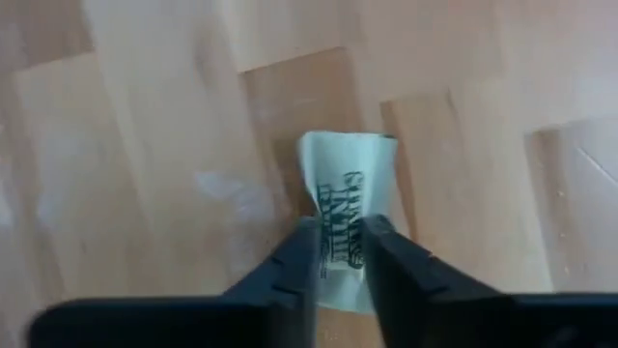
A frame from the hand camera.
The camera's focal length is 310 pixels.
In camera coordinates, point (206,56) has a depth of 0.10 m.
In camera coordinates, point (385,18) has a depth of 0.10 m.
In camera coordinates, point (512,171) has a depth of 0.10 m.
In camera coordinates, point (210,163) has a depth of 0.10 m.
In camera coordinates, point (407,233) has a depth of 0.10 m.
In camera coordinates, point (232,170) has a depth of 0.10 m.
